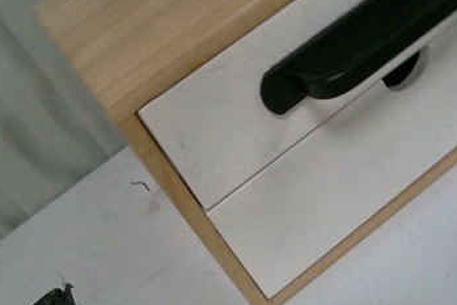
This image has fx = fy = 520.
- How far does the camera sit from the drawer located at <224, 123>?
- 28.6 cm
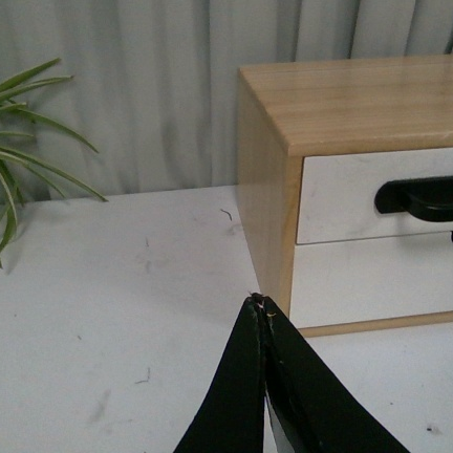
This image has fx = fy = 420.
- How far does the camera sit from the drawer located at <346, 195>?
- 32.7 cm
